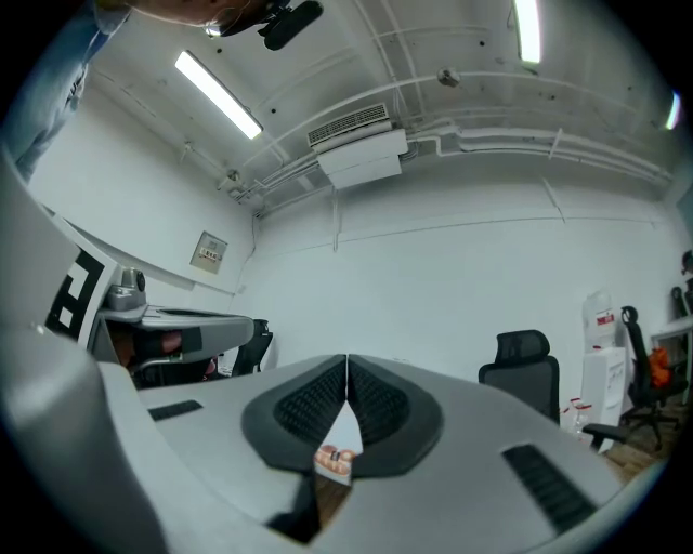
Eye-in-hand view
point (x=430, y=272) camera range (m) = 1.37
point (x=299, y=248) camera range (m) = 2.16
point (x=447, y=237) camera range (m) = 1.42
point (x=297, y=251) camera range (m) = 2.15
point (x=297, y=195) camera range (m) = 2.51
